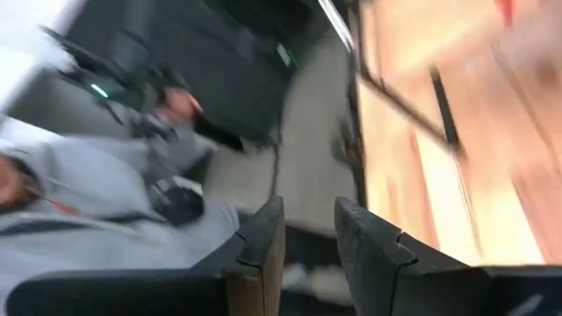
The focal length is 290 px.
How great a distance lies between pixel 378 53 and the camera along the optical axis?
1.037ft

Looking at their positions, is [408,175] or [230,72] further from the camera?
[230,72]

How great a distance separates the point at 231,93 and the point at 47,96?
163.9 centimetres

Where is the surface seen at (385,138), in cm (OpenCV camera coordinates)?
(16.1, -3.3, 46.0)

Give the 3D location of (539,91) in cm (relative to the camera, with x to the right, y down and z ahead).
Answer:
(27.8, -7.4, 30.9)

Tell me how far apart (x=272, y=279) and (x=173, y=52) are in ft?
8.26

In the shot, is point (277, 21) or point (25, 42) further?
point (277, 21)

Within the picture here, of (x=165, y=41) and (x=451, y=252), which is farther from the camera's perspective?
(x=165, y=41)

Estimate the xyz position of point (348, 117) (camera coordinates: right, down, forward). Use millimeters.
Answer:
(120, -81, 553)

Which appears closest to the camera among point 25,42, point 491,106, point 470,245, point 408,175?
point 470,245

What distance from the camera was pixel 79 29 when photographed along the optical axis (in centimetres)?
192.8

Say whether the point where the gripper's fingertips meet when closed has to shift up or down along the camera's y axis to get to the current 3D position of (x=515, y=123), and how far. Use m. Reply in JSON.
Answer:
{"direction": "up", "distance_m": 0.058}

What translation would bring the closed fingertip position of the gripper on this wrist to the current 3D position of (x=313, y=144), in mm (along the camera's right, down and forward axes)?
(192, -128, 2068)

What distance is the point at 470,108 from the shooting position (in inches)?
14.38

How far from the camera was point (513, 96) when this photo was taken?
0.33 meters

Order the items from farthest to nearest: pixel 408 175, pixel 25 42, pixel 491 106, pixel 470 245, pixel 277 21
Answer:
1. pixel 277 21
2. pixel 25 42
3. pixel 408 175
4. pixel 491 106
5. pixel 470 245

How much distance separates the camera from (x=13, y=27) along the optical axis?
201.1 centimetres

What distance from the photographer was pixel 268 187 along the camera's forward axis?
8.022ft

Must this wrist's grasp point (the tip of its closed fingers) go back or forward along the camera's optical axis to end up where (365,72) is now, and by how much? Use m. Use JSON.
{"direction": "forward", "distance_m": 0.192}

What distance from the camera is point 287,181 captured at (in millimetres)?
2234

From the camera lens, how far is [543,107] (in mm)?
300

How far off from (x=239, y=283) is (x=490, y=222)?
1.113 ft

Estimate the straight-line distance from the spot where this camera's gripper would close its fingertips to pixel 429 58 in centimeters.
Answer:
21.7

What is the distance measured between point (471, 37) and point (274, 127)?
2.54 m

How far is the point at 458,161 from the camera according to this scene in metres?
0.35

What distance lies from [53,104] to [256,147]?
6.213 ft

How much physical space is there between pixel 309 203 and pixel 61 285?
1911 mm
